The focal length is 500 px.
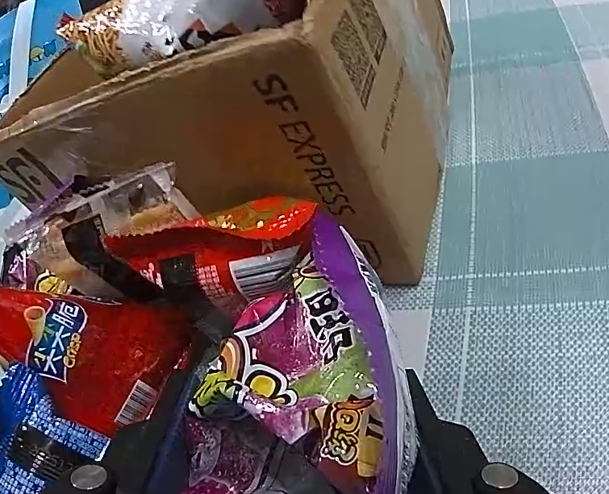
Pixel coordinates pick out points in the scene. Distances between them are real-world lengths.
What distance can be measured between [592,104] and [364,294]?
184mm

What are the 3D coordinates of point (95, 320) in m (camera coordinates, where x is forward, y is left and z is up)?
(0.166, 0.075, -0.026)

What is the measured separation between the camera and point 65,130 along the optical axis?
0.565ft

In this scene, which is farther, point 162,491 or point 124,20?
point 124,20

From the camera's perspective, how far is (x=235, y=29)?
0.12 meters

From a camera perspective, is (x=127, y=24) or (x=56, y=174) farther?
(x=56, y=174)

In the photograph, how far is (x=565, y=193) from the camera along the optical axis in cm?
18.2

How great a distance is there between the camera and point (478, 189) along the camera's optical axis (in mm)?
204

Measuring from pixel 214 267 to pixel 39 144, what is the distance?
11.5 cm

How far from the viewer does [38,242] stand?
0.513ft

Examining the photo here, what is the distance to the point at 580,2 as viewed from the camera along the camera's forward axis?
27.5 cm

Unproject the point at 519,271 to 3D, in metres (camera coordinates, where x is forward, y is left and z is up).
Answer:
(0.168, -0.079, -0.009)

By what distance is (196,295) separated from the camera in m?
0.14

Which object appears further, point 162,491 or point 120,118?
point 120,118

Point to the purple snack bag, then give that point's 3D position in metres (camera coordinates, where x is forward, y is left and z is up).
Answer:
[310,389], at (0.096, -0.001, -0.028)

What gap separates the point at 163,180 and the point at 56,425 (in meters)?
0.09

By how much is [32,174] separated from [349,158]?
160 millimetres

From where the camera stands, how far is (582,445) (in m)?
0.12
